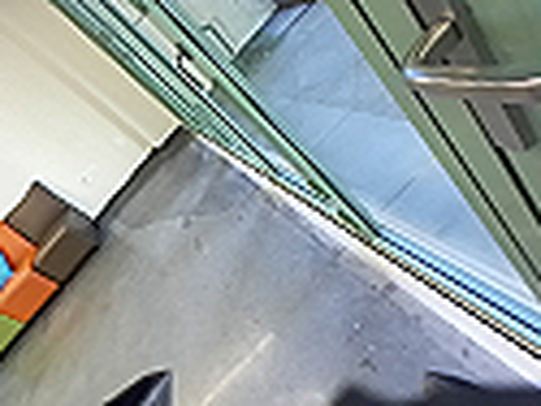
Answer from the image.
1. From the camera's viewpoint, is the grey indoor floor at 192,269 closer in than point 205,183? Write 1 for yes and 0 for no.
1
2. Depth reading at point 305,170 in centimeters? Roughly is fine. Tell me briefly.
In this image, the depth of point 305,170 is roughly 141cm.
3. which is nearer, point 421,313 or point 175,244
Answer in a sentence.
Looking at point 421,313 and point 175,244, what sits nearer the lens is point 421,313.
